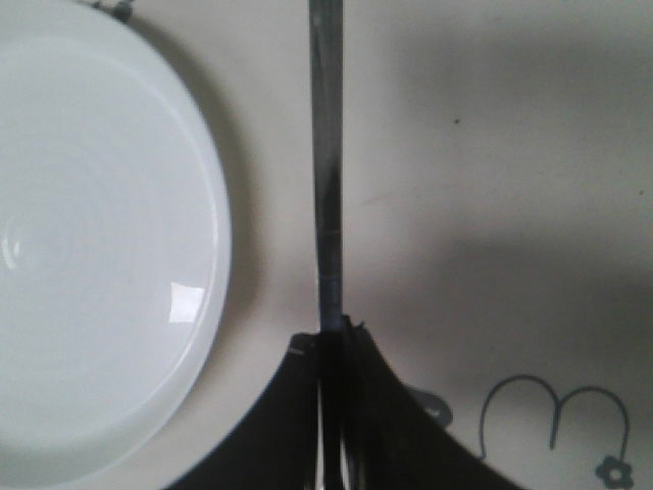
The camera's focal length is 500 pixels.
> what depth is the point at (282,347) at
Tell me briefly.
Looks like 7.6 in.
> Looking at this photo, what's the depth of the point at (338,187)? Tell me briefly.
3.6 in.
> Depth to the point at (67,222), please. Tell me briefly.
8.0 in from the camera.
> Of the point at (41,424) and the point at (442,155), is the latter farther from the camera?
No.
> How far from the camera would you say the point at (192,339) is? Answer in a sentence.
It's roughly 7.6 in from the lens.
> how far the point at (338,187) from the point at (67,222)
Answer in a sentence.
That's roughly 6.1 in.
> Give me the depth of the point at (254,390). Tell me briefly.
7.7 in, roughly.
